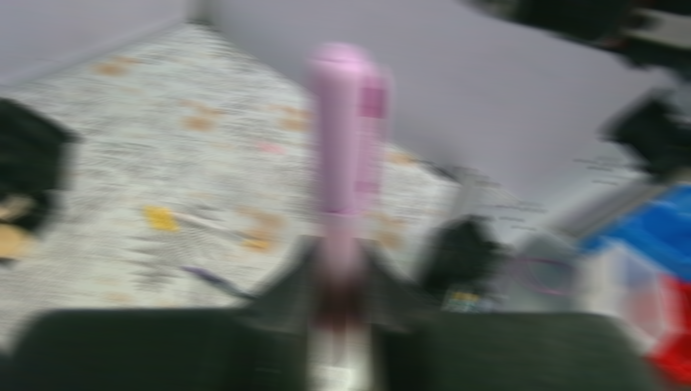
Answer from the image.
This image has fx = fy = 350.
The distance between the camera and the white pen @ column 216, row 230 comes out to 52.2 cm.
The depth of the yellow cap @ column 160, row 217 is 50.2 cm.
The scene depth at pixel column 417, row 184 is 72.9 cm.
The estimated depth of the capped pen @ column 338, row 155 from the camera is 8.7 cm.
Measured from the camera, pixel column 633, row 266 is 68.7 cm away.
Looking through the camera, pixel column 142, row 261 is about 46.7 cm away.
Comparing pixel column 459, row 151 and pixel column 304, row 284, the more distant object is pixel column 459, row 151.
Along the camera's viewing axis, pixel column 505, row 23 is 60.5 cm out.
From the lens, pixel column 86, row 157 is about 53.1 cm away.
